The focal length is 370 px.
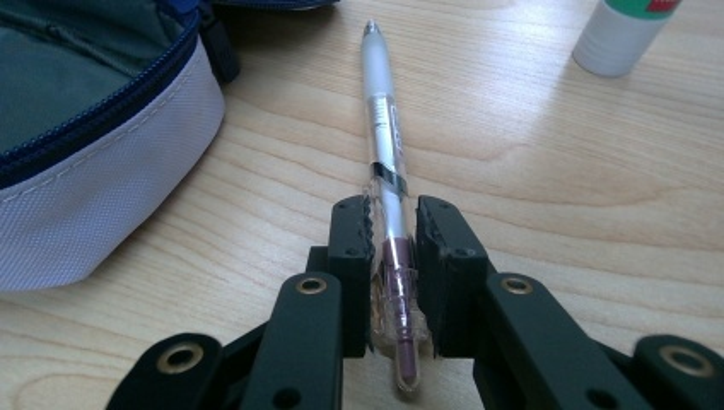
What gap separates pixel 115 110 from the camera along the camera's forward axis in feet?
0.296

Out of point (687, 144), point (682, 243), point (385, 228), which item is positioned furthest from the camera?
point (687, 144)

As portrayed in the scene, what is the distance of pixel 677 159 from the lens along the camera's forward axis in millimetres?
133

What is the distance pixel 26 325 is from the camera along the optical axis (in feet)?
0.339

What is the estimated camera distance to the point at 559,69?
16.0 cm

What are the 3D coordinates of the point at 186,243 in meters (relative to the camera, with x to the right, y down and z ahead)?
(-0.055, 0.012, 0.117)

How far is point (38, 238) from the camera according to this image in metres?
0.091

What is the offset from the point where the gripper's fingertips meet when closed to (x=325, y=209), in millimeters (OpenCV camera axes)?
(-21, -5, 11)

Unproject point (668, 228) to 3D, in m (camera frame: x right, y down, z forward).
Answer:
(0.099, 0.008, 0.118)

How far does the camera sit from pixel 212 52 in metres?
0.139

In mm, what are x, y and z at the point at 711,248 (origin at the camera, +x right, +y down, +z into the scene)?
(108, 14, 114)

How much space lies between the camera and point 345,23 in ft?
0.589

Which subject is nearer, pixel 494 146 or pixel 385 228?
pixel 385 228

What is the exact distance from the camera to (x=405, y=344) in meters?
0.080

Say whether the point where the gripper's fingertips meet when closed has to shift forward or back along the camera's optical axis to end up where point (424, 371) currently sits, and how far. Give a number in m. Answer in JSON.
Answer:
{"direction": "back", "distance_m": 0.026}

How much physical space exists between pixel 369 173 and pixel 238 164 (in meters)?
0.048

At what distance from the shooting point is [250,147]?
0.137 metres

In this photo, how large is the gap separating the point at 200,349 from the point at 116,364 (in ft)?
0.201

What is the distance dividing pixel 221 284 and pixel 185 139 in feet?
0.154

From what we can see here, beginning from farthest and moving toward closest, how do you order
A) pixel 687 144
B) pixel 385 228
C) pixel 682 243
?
pixel 687 144 → pixel 682 243 → pixel 385 228

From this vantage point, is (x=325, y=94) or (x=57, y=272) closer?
(x=57, y=272)

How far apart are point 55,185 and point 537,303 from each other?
10.7cm

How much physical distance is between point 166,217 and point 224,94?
0.059 metres

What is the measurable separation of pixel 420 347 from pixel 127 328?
0.081 metres

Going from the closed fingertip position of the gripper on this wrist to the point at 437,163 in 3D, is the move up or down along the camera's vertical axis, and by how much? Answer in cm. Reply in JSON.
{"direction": "up", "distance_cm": 2.1}

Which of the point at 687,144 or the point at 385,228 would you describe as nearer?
the point at 385,228

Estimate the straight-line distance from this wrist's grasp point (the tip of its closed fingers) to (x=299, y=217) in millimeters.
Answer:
30
